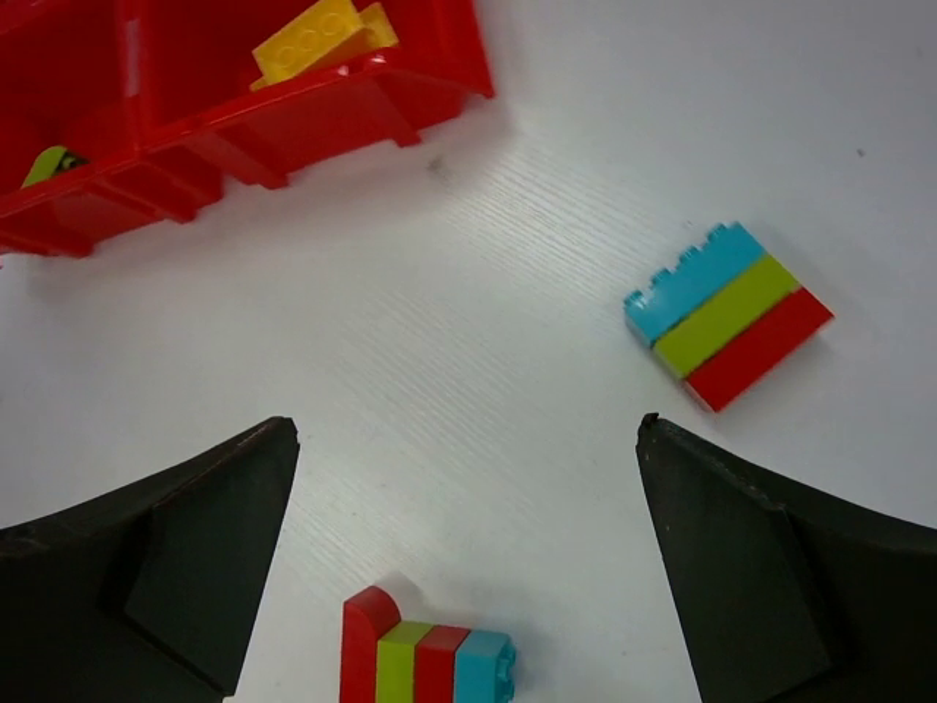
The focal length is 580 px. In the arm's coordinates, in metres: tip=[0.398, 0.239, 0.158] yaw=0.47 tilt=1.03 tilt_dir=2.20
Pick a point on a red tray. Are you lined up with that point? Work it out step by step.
Red tray: at (135, 84)
Going straight down, the gripper lands at: (546, 433)
Error right in the image ≈ -0.200 m
Error up in the image ≈ 0.182 m
Image right, in the arm's axes = (cos(yaw), sin(yaw)) = (cos(0.47), sin(0.47)) = (0.892, 0.453)
Image up, in the arm's axes = (-sin(yaw), cos(yaw)) = (-0.453, 0.892)
Move = error right × image right + error up × image up = -0.200 × (0.892, 0.453) + 0.182 × (-0.453, 0.892) = (-0.261, 0.072) m
Target = tip + move = (0.398, 0.239) + (-0.261, 0.072) = (0.137, 0.311) m
Distance to move = √((-0.261)² + 0.072²) = 0.271 m
Lined up (within 0.02 m)? 0.271 ≥ 0.02, so no
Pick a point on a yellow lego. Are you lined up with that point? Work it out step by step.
Yellow lego: at (327, 35)
Going straight down, the gripper lands at: (546, 433)
Error right in the image ≈ -0.113 m
Error up in the image ≈ 0.222 m
Image right, in the arm's axes = (cos(yaw), sin(yaw)) = (cos(0.47), sin(0.47)) = (0.892, 0.453)
Image up, in the arm's axes = (-sin(yaw), cos(yaw)) = (-0.453, 0.892)
Move = error right × image right + error up × image up = -0.113 × (0.892, 0.453) + 0.222 × (-0.453, 0.892) = (-0.201, 0.147) m
Target = tip + move = (0.398, 0.239) + (-0.201, 0.147) = (0.197, 0.386) m
Distance to move = √((-0.201)² + 0.147²) = 0.249 m
Lined up (within 0.02 m)? 0.249 ≥ 0.02, so no
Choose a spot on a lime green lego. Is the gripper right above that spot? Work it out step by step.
Lime green lego: at (766, 284)
Going straight down, the gripper lands at: (546, 433)
Error right in the image ≈ 0.101 m
Error up in the image ≈ 0.063 m
Image right, in the arm's axes = (cos(yaw), sin(yaw)) = (cos(0.47), sin(0.47)) = (0.892, 0.453)
Image up, in the arm's axes = (-sin(yaw), cos(yaw)) = (-0.453, 0.892)
Move = error right × image right + error up × image up = 0.101 × (0.892, 0.453) + 0.063 × (-0.453, 0.892) = (0.062, 0.102) m
Target = tip + move = (0.398, 0.239) + (0.062, 0.102) = (0.460, 0.341) m
Distance to move = √(0.062² + 0.102²) = 0.119 m
Lined up (within 0.02 m)? 0.119 ≥ 0.02, so no
